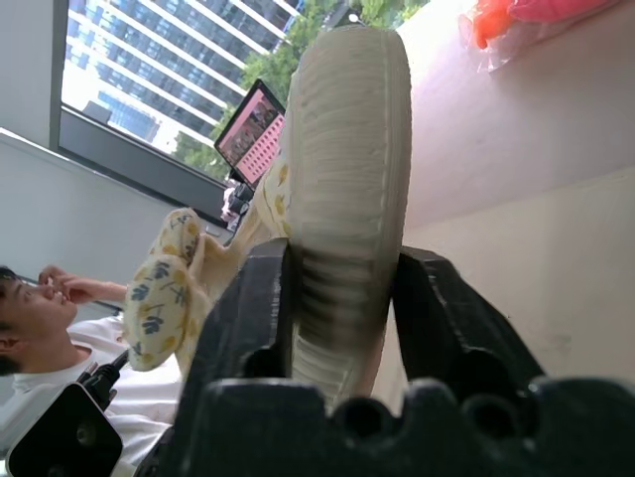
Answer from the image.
more distant: the person at (39, 329) or the spot at (311, 300): the person at (39, 329)
camera-to-spot at (501, 142) distance: 30 cm
distance from camera to the spot at (549, 343): 22 cm
the spot at (464, 150) vs the spot at (221, 271) farther: the spot at (464, 150)
the spot at (378, 190) distance from viewpoint: 8 cm
d(the spot at (311, 300), the person at (39, 329)): 97 cm
